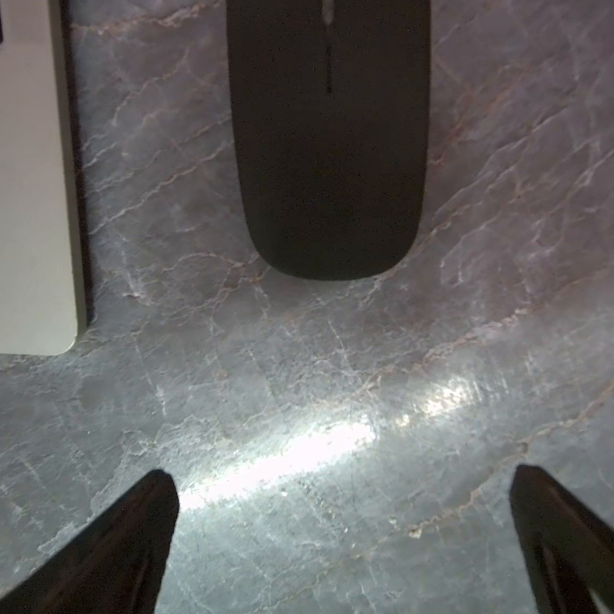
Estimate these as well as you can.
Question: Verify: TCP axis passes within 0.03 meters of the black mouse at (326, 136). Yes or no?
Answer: No.

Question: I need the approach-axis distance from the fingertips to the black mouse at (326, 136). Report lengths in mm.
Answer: 48 millimeters.

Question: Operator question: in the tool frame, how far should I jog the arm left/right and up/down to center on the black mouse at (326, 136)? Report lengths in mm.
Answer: 5 millimeters left, 77 millimeters up.

